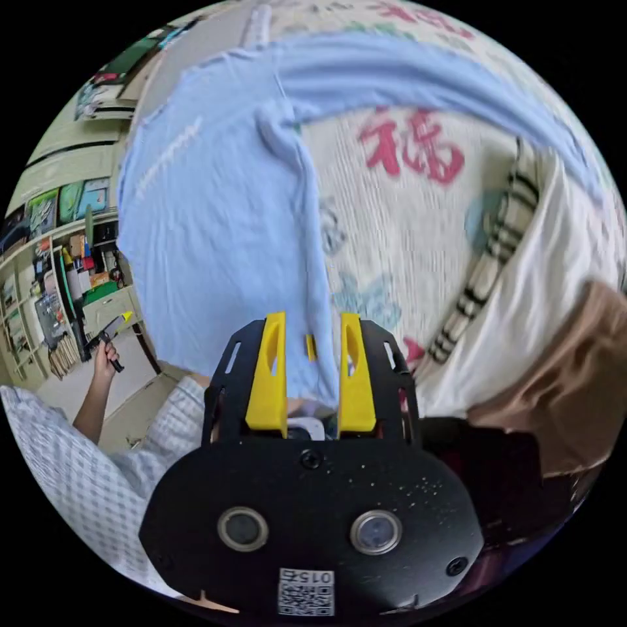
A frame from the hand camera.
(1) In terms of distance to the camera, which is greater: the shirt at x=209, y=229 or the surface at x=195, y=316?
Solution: Comparing how far the shirt at x=209, y=229 and the surface at x=195, y=316 are from the camera, the farther is the surface at x=195, y=316.
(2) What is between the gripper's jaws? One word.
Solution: Fabric
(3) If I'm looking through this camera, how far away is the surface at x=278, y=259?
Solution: From where the picture was taken, the surface at x=278, y=259 is about 0.244 metres away.
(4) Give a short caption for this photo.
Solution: Gripper over clothes on a patterned cloth
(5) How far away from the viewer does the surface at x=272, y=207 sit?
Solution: From the lens, the surface at x=272, y=207 is about 0.214 metres away.
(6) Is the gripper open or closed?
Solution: The gripper is open, with a gap between its jaws.
